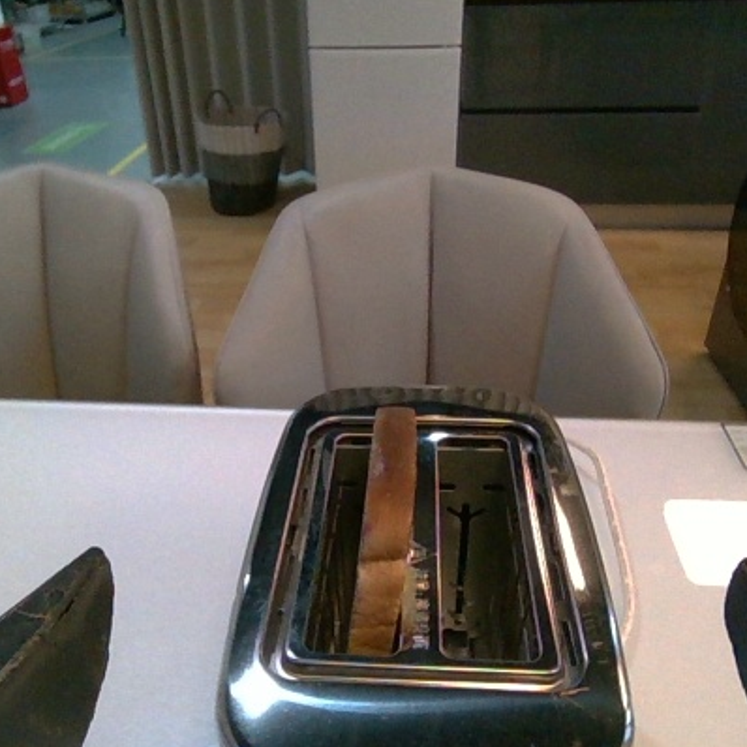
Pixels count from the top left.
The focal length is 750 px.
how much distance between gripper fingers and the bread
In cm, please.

18.8cm

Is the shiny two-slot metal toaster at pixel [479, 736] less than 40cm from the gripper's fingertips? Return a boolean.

True

